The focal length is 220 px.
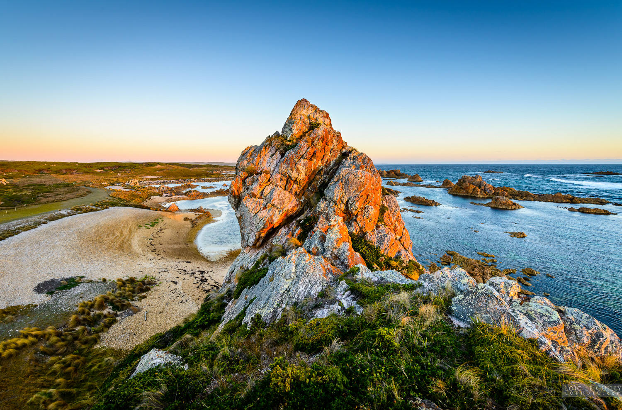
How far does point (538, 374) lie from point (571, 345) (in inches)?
97.2

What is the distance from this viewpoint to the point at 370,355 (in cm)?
536

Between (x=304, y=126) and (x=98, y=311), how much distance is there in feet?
72.9

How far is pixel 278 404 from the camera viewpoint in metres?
4.76

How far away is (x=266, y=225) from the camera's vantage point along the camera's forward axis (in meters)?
16.9

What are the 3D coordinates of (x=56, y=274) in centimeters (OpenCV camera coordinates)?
(-2459, 675, 2147)

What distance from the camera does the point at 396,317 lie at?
265 inches

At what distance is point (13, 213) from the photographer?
38.7 m

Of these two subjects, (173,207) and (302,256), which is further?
(173,207)

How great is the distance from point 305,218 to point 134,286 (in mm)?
18073

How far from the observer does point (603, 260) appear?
24.9m

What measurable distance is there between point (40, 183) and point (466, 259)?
393ft

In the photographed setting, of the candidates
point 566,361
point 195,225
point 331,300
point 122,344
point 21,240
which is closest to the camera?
point 566,361

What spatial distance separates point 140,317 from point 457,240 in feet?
126

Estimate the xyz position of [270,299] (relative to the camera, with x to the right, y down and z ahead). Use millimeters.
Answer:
(-1700, 3983, 9336)

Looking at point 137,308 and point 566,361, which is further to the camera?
point 137,308

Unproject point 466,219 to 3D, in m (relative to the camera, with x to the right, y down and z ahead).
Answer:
(30.54, 2.89, 43.56)

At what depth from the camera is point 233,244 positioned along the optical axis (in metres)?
34.2

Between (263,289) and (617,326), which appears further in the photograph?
(617,326)

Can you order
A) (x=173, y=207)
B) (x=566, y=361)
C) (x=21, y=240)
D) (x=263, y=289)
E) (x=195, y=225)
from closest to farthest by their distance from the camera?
1. (x=566, y=361)
2. (x=263, y=289)
3. (x=21, y=240)
4. (x=195, y=225)
5. (x=173, y=207)

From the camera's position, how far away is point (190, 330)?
36.6ft

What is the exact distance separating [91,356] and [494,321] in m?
20.7

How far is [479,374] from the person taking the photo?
465cm
